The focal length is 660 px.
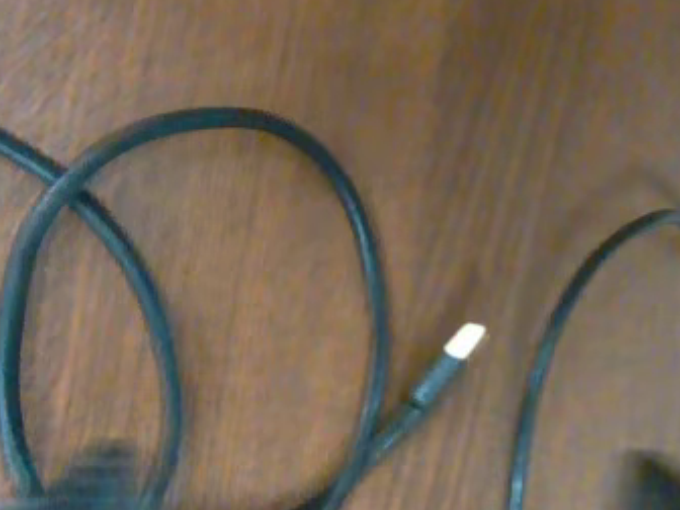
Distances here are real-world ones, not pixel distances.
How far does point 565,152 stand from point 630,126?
45 mm

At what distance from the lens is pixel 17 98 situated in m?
0.172

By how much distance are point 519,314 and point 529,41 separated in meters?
0.109

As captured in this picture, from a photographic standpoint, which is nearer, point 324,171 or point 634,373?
point 324,171

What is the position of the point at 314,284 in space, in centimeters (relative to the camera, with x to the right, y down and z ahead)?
(-0.8, 0.9, 21.0)

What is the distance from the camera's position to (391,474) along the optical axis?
0.222 metres

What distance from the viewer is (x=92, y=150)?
0.173 m

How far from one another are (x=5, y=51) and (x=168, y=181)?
0.166 ft

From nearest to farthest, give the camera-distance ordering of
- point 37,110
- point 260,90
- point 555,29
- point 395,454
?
point 37,110 < point 260,90 < point 395,454 < point 555,29

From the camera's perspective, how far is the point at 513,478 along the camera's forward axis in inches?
9.61

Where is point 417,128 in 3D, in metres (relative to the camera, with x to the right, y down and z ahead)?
(0.028, -0.045, 0.230)

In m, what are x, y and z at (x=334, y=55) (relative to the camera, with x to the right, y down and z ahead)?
(-0.001, -0.065, 0.215)

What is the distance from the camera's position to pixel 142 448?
0.185m

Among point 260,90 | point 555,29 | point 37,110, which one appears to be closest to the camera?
point 37,110

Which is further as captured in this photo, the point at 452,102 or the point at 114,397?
the point at 452,102

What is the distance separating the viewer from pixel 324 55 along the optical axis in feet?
0.701

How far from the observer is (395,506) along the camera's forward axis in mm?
223

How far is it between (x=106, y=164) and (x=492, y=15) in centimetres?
15.4

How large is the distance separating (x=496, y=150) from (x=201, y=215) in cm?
11.7

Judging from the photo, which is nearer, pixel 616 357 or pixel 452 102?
pixel 452 102

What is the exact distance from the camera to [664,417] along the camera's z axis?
29.2cm

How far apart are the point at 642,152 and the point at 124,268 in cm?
22.9

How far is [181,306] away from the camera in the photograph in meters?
0.190
